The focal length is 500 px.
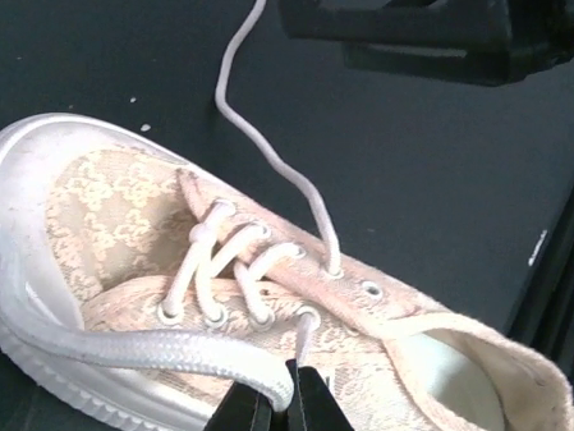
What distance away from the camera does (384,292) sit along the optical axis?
0.18 meters

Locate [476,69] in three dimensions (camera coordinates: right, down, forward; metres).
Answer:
(0.087, -0.067, 0.232)

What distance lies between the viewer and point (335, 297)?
170mm

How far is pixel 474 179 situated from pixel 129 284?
0.904ft

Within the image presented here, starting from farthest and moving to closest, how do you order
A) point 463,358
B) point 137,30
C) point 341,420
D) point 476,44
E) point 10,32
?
point 137,30 → point 10,32 → point 463,358 → point 476,44 → point 341,420

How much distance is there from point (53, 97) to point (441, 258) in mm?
235

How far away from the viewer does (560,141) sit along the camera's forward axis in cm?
44.5

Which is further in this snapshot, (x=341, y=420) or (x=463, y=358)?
(x=463, y=358)

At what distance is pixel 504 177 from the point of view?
38.2cm

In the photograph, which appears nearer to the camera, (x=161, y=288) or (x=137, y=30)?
(x=161, y=288)

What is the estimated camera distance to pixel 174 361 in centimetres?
7.2

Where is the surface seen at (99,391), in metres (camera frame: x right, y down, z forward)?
(-0.061, 0.057, 0.159)

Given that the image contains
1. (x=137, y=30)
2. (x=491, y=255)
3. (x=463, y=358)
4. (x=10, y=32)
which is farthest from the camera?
(x=491, y=255)

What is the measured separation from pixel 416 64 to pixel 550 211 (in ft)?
0.70

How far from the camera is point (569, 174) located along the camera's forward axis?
42.9 centimetres

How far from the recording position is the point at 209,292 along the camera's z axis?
170mm

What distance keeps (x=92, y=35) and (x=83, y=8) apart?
0.061ft

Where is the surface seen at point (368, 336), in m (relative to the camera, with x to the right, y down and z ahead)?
(0.027, 0.041, 0.169)

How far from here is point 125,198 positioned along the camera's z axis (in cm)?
18.3

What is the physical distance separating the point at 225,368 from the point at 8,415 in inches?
5.62

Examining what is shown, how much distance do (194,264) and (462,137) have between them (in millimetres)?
274

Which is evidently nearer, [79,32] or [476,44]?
[476,44]

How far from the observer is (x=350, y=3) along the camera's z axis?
1.281ft
